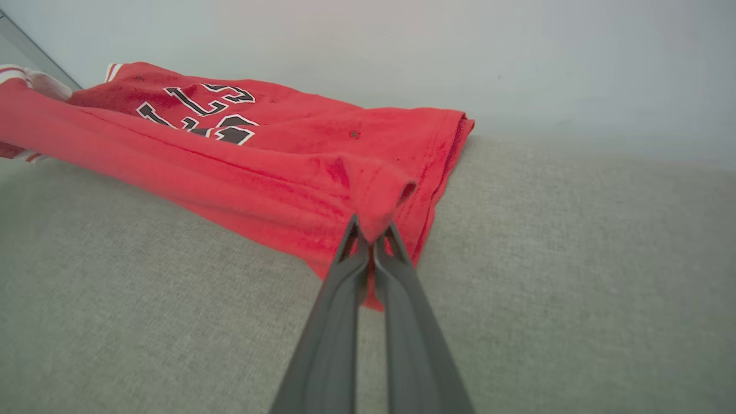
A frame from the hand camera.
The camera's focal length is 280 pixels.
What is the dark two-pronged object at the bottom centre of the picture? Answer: A gripper's fingers
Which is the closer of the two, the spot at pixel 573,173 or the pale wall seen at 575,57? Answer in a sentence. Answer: That's the spot at pixel 573,173.
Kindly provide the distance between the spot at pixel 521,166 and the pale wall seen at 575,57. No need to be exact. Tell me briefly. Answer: Around 0.15 meters, point to point.
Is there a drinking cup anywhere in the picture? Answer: No, there is no drinking cup in view.
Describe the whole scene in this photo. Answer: A red garment with black, white-edged lettering and white striped trim lies on a plain greyish surface. A gripper with two dark fingers reaches in from the bottom and pinches a fold of the fabric. A pale wall or backdrop runs along the top of the picture.
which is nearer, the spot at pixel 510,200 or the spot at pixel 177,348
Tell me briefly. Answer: Looks like the spot at pixel 177,348.
